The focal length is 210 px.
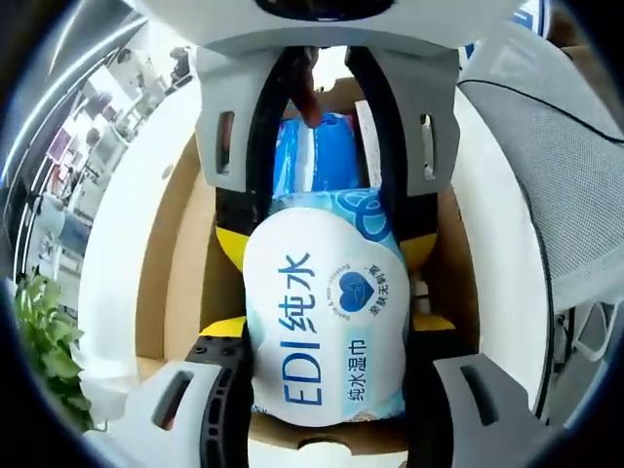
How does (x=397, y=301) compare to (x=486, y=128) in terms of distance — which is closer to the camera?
(x=397, y=301)

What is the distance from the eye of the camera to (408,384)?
6.4cm

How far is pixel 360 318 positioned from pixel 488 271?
0.171 metres

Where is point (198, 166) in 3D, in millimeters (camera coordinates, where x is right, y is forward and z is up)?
(-189, 270, 93)

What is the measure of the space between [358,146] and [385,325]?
0.154 m

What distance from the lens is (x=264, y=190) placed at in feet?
0.293

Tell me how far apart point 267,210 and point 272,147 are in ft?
0.095

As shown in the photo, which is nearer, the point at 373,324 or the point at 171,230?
the point at 373,324

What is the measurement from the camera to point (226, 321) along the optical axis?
0.298 feet

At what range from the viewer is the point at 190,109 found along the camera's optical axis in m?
0.460

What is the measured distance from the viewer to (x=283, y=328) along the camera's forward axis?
0.079 m

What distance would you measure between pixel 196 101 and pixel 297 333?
705 mm

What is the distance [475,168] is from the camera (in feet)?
0.651

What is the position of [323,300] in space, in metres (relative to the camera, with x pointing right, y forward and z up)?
(0.001, 0.080, -0.030)

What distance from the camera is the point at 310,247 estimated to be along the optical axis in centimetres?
8.8

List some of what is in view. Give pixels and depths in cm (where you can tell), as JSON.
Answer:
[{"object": "mesh chair", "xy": [546, 166]}, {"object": "open shoe box", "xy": [175, 283], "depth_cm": 19.7}, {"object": "white table", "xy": [117, 263]}]

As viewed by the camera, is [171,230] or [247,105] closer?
[247,105]

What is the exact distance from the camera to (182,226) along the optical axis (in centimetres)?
23.0
